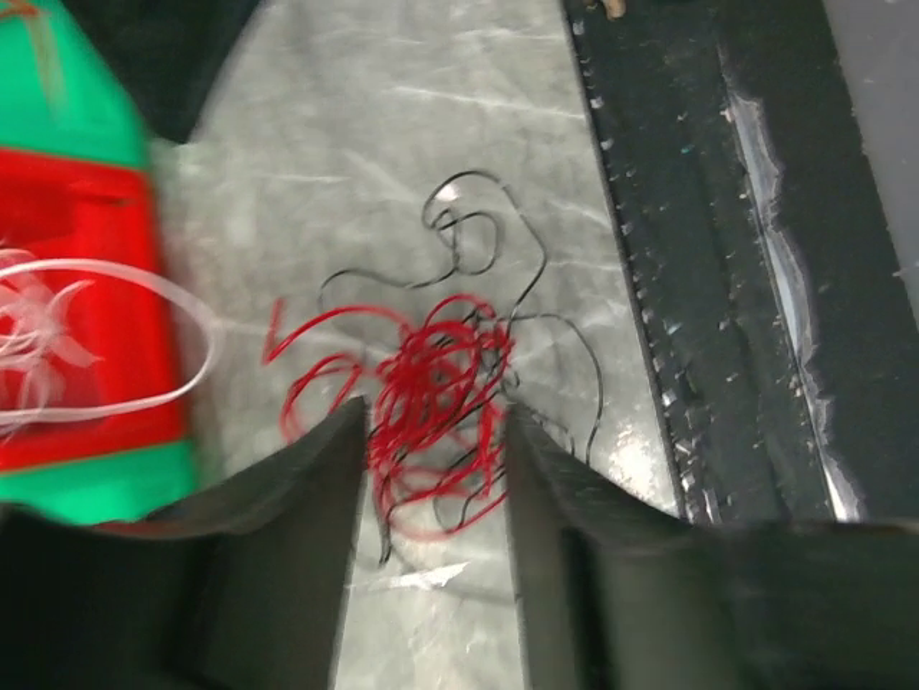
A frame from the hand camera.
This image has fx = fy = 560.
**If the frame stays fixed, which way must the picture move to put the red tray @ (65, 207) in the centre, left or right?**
right

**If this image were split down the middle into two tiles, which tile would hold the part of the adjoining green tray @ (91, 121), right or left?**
left

